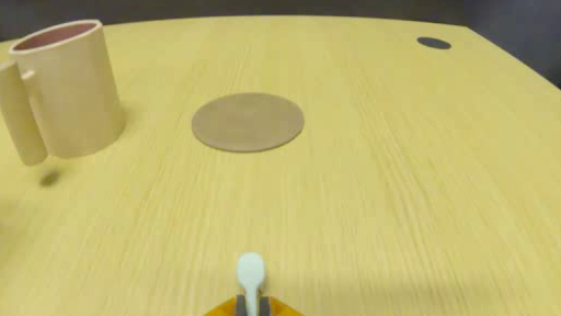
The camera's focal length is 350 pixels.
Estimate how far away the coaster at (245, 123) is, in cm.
30.0
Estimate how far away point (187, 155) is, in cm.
26.0
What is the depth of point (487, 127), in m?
0.277
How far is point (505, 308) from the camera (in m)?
0.133
